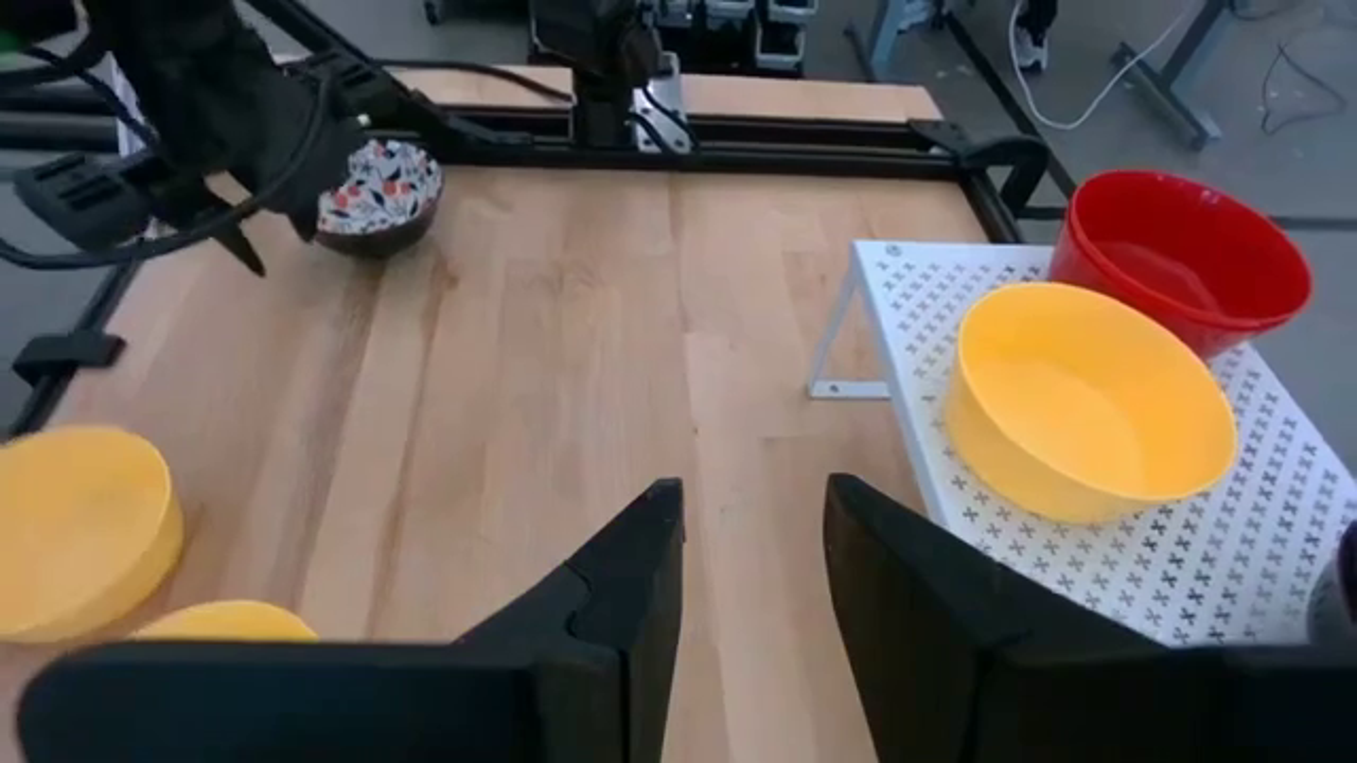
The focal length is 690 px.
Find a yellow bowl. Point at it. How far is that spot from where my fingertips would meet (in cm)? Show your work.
Where the fingertips would meet: pixel (748, 503), depth ≈ 10.9 cm
Yellow bowl: pixel (1090, 420), depth ≈ 33.4 cm
Forward = object depth - fingertip depth = 33.4 - 10.9 = 22.5 cm
Right of the fingertips ≈ 19.0 cm
Down from the fingertips ≈ -0.2 cm
Distance = √(forward² + right² + down²) = √(22.5² + 19.0² + (-0.2)²) = 29.4 cm
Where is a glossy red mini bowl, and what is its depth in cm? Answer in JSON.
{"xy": [1167, 244], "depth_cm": 40.3}
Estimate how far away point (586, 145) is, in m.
0.647
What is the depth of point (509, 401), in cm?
48.0
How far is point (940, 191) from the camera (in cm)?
68.6
